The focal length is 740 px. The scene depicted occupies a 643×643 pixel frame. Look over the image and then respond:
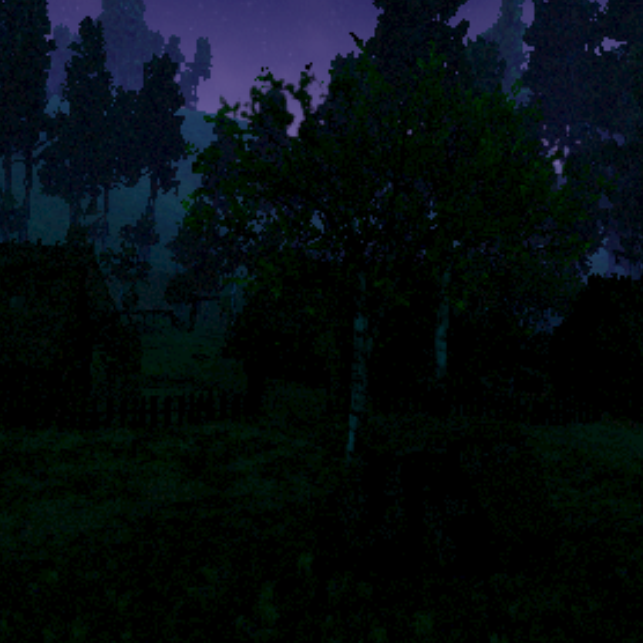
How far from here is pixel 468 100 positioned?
121ft

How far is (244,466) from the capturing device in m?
24.5

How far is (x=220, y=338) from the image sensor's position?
230 feet

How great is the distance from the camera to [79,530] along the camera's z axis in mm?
17972
